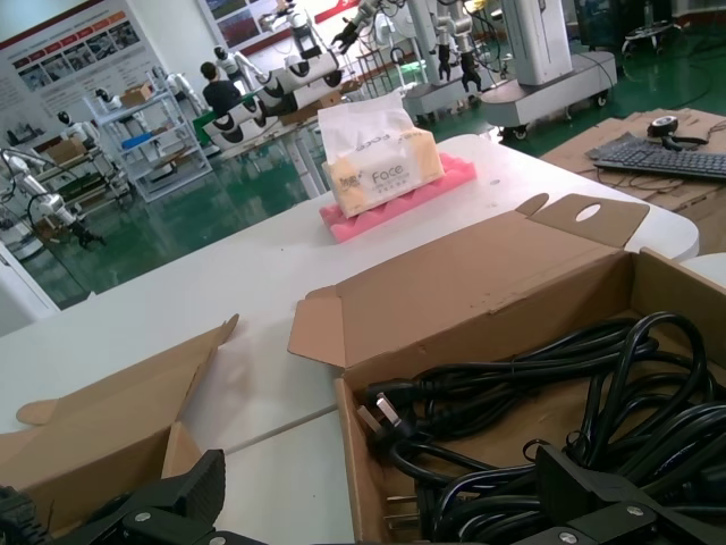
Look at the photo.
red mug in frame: Nope
distance from point (x=589, y=80) to the plug seen at (x=391, y=429) (feet): 7.5
